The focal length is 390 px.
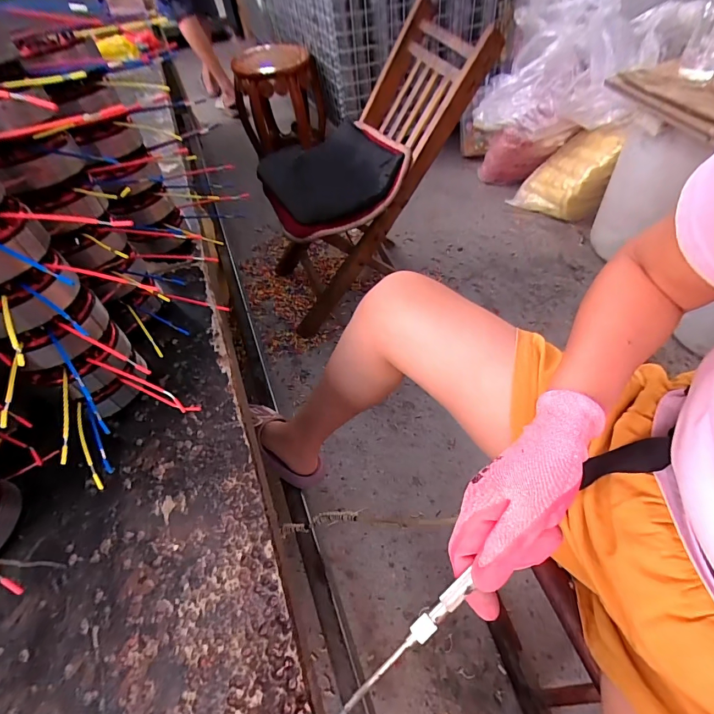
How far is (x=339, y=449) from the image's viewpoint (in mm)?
946

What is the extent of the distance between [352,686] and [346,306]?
0.949m

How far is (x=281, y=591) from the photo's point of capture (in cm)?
28.7

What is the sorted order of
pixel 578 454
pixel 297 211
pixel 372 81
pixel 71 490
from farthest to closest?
pixel 372 81 > pixel 297 211 > pixel 71 490 > pixel 578 454

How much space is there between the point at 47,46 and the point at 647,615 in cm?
72.8

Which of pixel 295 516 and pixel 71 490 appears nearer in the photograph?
pixel 71 490

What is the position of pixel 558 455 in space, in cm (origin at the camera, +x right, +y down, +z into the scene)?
(13.1, 6.4, 23.9)

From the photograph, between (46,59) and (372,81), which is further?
(372,81)

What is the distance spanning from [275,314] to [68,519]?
0.950 meters

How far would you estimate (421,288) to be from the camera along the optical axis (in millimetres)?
481

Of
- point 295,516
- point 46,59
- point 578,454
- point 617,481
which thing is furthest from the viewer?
point 295,516

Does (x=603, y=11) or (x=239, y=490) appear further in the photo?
(x=603, y=11)

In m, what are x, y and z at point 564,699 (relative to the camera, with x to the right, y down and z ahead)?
(0.329, 0.541, 0.559)

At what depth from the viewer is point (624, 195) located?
1.094 m

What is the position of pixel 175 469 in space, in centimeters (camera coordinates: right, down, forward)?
(-16.5, 10.5, 36.5)

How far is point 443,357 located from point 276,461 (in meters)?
0.439

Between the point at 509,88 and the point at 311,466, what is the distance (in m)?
1.264

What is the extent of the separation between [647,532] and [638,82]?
1.069 m

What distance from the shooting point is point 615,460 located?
12.54 inches

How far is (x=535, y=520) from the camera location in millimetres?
225

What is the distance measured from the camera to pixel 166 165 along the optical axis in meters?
0.760

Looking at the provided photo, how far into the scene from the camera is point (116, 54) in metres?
1.175

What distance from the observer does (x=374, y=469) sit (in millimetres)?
908
